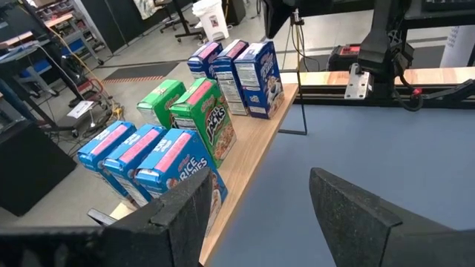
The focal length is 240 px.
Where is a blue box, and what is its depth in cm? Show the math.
Pixel: (223, 64)
Endpoints: (229, 109), (230, 43)
Size in pixels = √((230 − 229)² + (109 − 43)²) = 66 px
Real size ≈ 12.4 cm
Distance = focal length × real size / size in pixels = 240 × 12.4 / 66 = 45.1 cm
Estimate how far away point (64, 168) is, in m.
2.247
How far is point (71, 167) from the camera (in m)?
2.304
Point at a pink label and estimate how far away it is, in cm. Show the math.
Pixel: (162, 166)
Endpoints: (159, 170), (188, 133)
Size in pixels = √((188 − 159)² + (170 − 133)²) = 47 px
Real size ≈ 5.2 cm
Distance = focal length × real size / size in pixels = 240 × 5.2 / 47 = 26.6 cm
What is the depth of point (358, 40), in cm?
267.2
